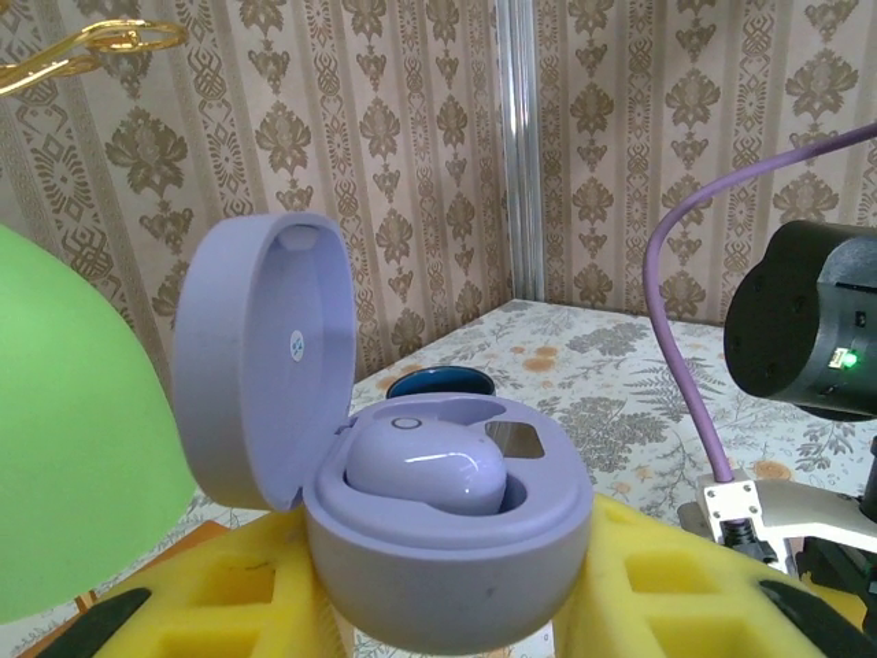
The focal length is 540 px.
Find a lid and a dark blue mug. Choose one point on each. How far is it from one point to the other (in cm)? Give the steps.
Lid: at (266, 321), depth ≈ 7.7 cm
Dark blue mug: at (443, 377), depth ≈ 47.5 cm
Difference across the image ≈ 5.1 cm
Depth difference = 47.5 − 7.7 = 39.8 cm
Distance = √(difference across the image² + depth difference²) = √(5.1² + 39.8²) = 40.1 cm
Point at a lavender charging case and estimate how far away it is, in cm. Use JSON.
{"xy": [428, 579], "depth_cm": 5.6}
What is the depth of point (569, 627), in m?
0.070
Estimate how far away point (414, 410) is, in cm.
9.4
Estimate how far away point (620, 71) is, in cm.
74.4
